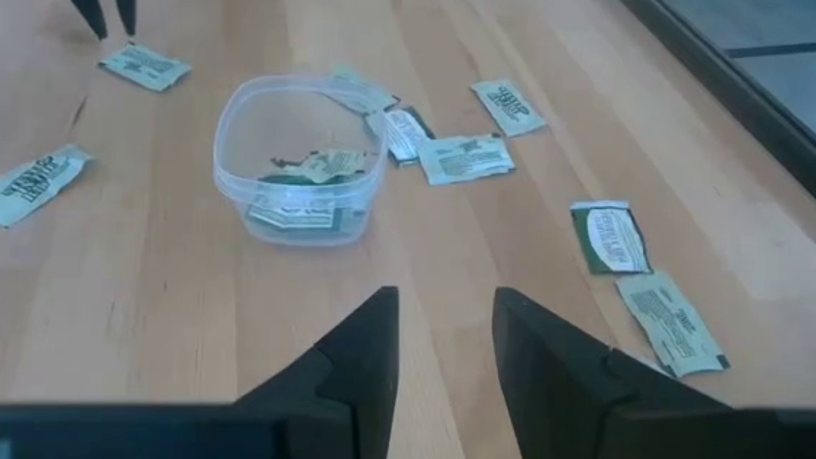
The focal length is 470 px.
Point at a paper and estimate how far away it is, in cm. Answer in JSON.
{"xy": [686, 347], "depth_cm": 23.8}
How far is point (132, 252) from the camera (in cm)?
24.9
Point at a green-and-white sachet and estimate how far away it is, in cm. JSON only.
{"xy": [604, 224], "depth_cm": 28.5}
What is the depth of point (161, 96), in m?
0.327
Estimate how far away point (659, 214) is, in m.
0.296
